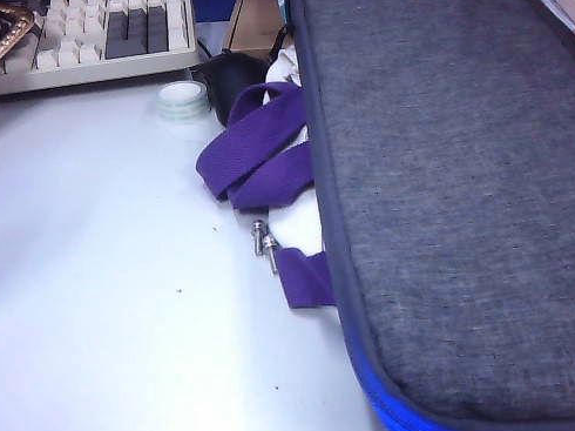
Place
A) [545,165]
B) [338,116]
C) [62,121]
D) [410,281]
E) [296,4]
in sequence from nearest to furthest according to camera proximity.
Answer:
1. [410,281]
2. [545,165]
3. [338,116]
4. [296,4]
5. [62,121]

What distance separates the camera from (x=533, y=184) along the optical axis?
23.9 cm

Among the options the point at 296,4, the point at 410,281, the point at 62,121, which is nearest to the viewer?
the point at 410,281

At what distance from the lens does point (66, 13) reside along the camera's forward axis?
1.831 ft

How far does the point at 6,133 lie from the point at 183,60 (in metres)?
0.168

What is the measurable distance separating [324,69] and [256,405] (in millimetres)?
199

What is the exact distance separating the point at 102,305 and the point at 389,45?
9.15 inches

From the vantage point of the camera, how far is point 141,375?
0.820 feet

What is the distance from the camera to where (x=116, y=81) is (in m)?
0.535

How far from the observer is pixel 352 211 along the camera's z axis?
0.240 m

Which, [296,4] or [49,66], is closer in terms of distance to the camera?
[296,4]

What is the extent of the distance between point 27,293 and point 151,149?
0.523ft

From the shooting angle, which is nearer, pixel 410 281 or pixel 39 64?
pixel 410 281

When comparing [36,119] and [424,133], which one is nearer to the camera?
[424,133]

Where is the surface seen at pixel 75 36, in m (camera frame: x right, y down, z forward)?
(-0.205, -0.173, 0.524)

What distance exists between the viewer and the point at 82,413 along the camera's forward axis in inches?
9.25

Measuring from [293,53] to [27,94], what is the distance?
294 millimetres

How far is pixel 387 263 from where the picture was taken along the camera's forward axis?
0.210m

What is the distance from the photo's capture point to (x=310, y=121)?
308mm

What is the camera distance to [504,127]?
27.5 cm

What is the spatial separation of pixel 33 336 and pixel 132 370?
0.063 m

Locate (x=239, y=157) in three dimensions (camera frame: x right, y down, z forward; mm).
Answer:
(-31, -37, 346)

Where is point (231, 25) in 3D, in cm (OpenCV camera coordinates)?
(-5.9, -20.0, 57.3)
